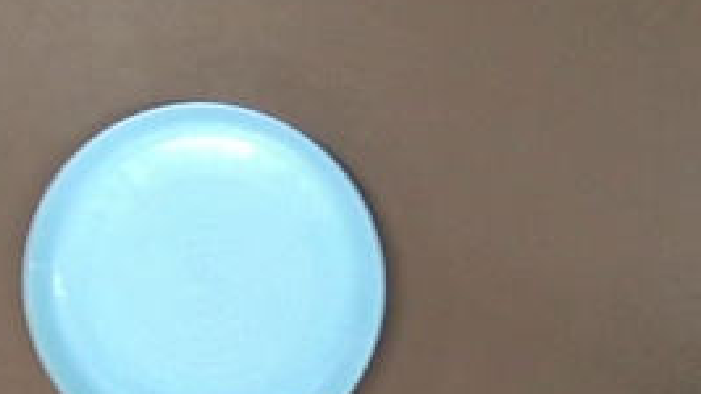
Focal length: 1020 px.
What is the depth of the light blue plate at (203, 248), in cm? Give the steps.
True size ≈ 18.6 cm
Edge pixels: (24, 283), (384, 283)
Apparent size = 384 - 24 = 360 px
Distance from the camera = focal length × true size / apparent size = 1020 × 18.6 / 360 = 52.7 cm
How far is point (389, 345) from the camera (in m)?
0.525
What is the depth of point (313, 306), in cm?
52.2
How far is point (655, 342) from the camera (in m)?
0.505
